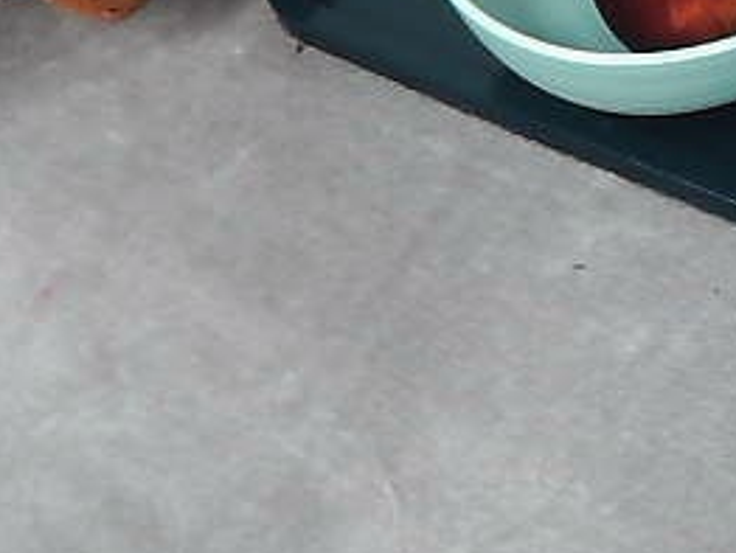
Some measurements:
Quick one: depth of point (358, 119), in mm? 381 millimetres.
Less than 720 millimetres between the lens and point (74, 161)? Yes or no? Yes.
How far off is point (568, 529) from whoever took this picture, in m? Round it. 0.31 metres.
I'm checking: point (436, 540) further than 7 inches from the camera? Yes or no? Yes.
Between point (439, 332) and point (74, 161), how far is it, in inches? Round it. 6 inches.
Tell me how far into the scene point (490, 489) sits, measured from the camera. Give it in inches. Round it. 13 inches.
